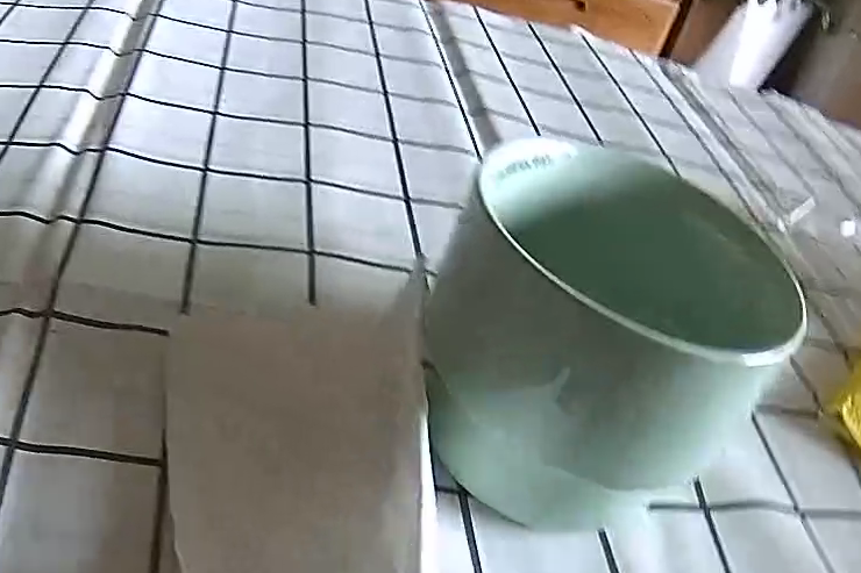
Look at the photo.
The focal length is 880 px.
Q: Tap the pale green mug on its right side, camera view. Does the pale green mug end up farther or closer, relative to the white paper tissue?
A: closer
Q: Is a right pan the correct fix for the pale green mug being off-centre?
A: yes
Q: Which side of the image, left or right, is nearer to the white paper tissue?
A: left
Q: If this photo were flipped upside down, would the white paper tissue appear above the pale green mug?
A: yes
